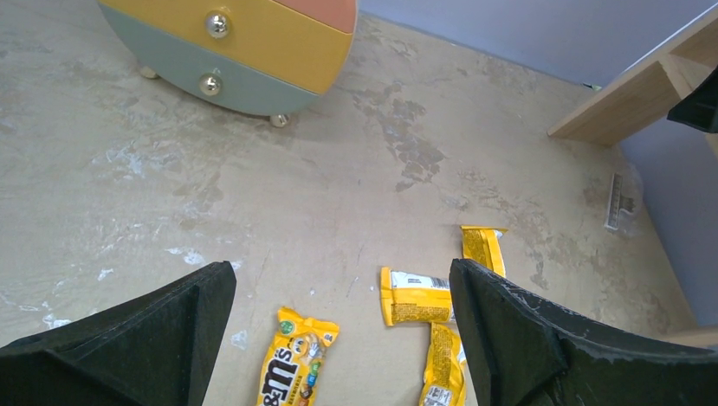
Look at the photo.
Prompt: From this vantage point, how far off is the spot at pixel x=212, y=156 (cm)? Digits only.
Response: 41.7

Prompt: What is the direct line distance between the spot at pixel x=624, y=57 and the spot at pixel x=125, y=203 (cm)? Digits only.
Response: 97.8

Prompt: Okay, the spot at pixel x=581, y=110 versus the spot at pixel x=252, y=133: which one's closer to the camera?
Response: spot at pixel x=252, y=133

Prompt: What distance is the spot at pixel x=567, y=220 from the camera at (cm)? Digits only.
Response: 61.5

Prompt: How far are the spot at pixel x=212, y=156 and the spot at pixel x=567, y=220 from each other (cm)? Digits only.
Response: 55.6

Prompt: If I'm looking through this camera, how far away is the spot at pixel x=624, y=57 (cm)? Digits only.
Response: 80.6

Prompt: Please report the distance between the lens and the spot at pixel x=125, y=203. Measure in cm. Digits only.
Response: 36.0

